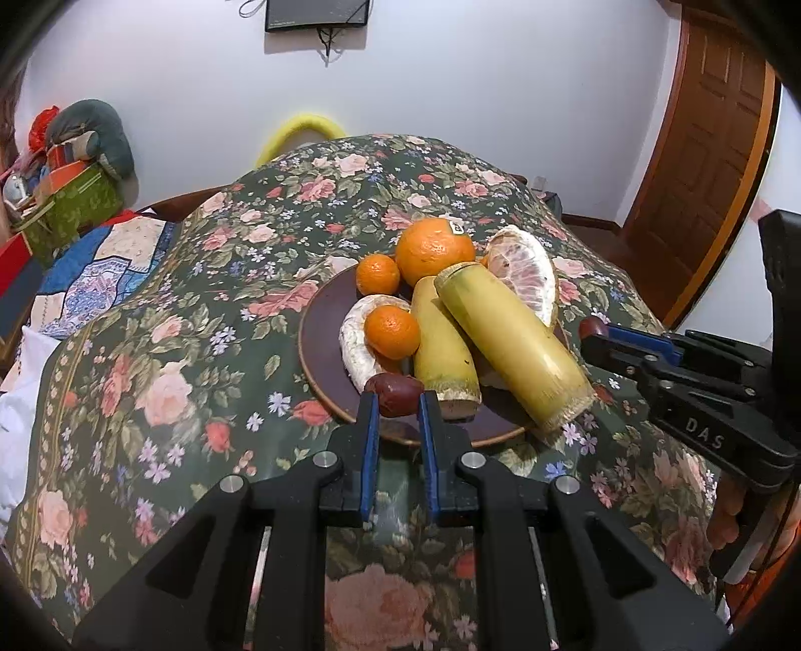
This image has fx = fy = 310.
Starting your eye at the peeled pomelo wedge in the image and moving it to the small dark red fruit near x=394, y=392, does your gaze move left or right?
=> Left
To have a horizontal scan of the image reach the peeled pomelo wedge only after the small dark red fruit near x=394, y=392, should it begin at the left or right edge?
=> Left
